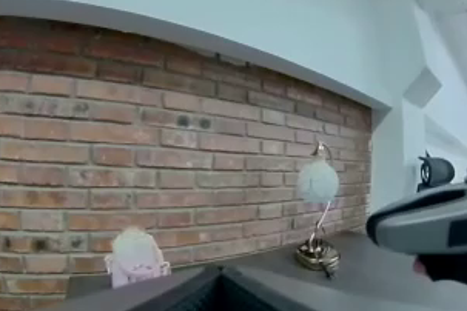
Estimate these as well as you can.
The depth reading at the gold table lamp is 65.2 centimeters.
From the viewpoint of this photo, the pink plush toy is 42.7 centimeters away.
